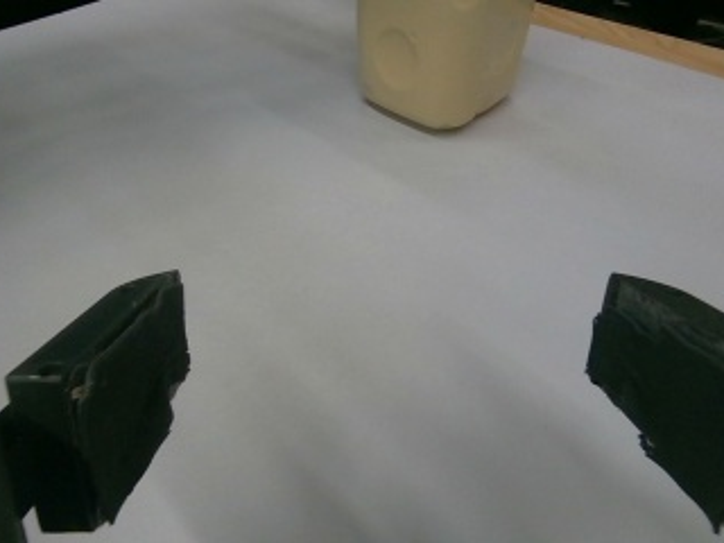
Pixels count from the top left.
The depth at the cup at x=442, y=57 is 26.1 centimeters.
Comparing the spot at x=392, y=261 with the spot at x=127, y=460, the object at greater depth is the spot at x=392, y=261.
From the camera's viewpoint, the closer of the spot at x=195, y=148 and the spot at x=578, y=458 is the spot at x=578, y=458.
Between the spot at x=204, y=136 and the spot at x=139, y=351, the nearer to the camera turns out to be the spot at x=139, y=351.
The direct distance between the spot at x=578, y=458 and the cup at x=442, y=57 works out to 20.1 centimeters.
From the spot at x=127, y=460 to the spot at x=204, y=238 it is 18.3 centimeters.
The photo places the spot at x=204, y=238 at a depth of 24.3 centimeters.
